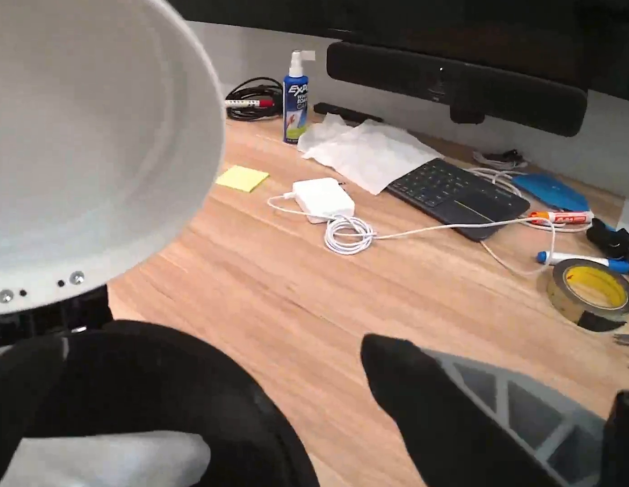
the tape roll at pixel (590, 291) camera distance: 577 mm
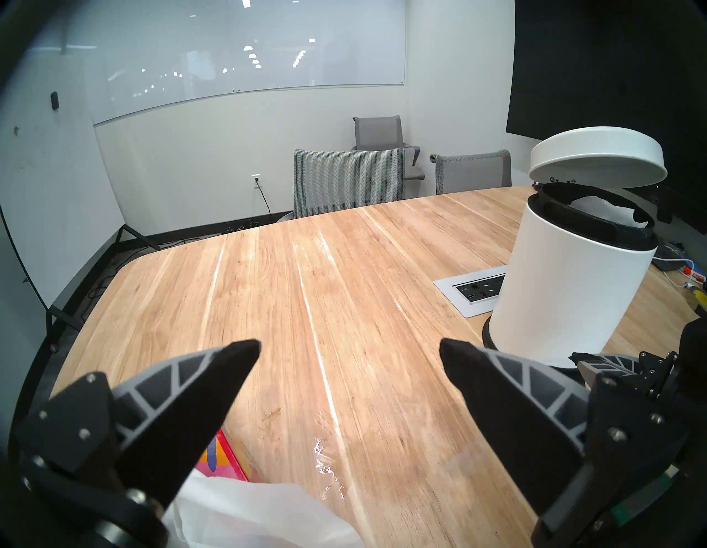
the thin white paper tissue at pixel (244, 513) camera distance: 131 mm
